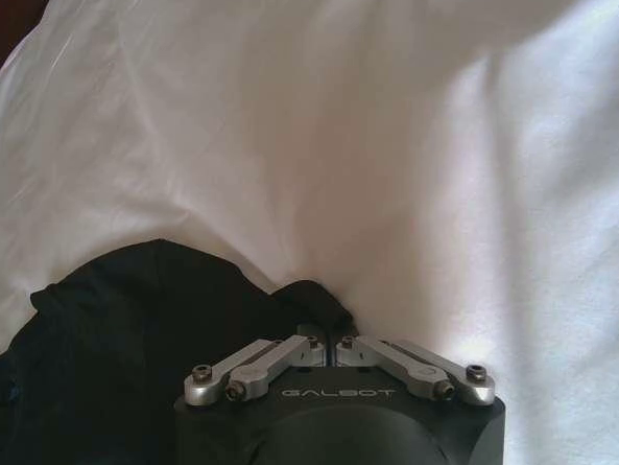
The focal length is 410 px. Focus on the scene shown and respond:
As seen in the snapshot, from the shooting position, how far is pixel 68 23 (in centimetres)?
81.2

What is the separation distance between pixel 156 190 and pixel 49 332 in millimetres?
187

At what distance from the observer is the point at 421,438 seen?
0.309 feet

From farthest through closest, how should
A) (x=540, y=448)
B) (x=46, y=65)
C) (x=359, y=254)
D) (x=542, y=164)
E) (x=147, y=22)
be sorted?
(x=46, y=65) > (x=147, y=22) > (x=359, y=254) > (x=542, y=164) > (x=540, y=448)

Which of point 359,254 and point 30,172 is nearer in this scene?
point 359,254

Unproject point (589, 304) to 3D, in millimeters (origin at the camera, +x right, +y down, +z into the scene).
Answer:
(93, 24, 135)

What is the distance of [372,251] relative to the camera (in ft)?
0.620

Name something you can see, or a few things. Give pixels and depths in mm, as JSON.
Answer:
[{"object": "sleeve", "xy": [315, 300], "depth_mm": 201}]

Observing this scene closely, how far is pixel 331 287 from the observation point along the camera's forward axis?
204mm

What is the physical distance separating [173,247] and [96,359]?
0.124 metres

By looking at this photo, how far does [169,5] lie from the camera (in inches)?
18.43

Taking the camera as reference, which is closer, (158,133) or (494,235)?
(494,235)

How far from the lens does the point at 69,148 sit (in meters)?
0.545

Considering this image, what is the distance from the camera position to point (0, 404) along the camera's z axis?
41.8 centimetres

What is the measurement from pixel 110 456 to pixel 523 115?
332mm

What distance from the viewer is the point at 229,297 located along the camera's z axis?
261mm

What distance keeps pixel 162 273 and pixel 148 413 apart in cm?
10.1

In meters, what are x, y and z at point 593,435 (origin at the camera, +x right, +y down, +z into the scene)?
(0.090, 0.064, 0.128)
